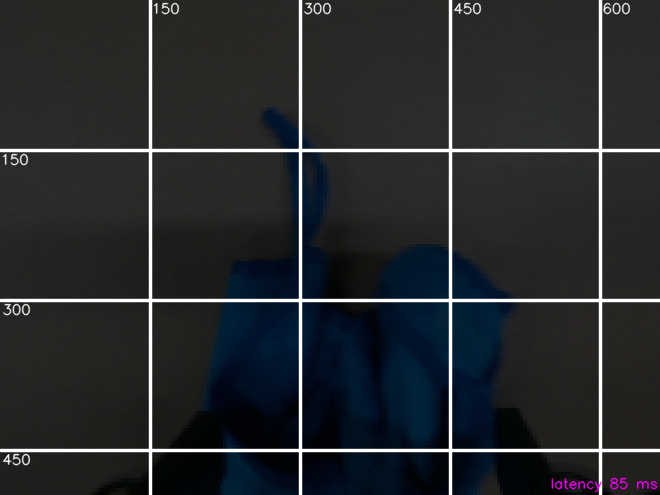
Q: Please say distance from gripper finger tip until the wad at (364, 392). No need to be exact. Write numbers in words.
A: three centimetres
